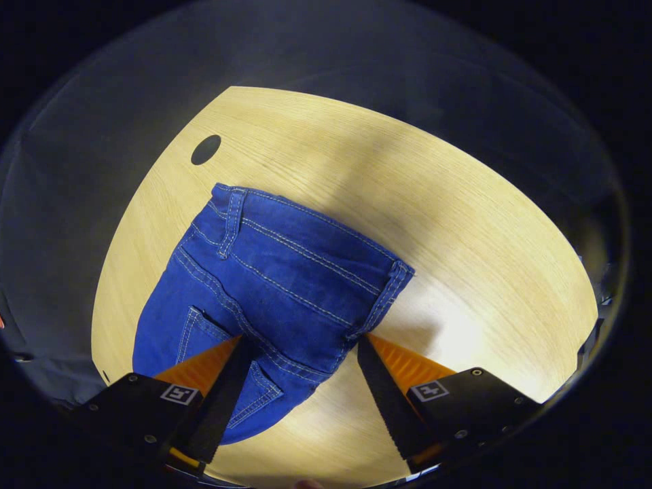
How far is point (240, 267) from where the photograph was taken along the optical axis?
0.17m

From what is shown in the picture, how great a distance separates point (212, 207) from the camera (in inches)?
7.44

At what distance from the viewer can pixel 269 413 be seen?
0.12 m

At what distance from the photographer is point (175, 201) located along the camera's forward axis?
0.756 ft

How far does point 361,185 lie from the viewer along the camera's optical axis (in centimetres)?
16.4

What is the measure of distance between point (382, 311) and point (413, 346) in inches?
1.50

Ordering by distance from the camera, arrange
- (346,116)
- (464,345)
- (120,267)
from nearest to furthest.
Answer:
(464,345) → (346,116) → (120,267)

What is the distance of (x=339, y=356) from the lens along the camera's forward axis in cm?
13.0

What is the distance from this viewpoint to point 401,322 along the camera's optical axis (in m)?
0.13

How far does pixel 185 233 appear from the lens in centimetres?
19.3

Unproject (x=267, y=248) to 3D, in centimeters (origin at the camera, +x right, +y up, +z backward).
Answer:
(-4.5, -0.3, -16.3)

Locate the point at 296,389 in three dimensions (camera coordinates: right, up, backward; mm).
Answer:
(-18, -121, -125)

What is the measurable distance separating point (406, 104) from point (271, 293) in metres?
0.56

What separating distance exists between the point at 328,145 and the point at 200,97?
12.14 inches

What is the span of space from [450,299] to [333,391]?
11.4 centimetres

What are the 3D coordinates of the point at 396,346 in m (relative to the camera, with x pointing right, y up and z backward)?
(0.045, -0.070, -0.115)

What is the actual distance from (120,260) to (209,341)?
299mm

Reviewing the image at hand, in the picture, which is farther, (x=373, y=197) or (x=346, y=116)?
(x=346, y=116)

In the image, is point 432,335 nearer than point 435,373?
No

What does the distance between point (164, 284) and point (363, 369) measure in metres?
0.22

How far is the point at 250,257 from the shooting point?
0.16m

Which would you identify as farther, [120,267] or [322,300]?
[120,267]

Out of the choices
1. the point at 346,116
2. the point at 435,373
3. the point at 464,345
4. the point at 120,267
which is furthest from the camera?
the point at 120,267
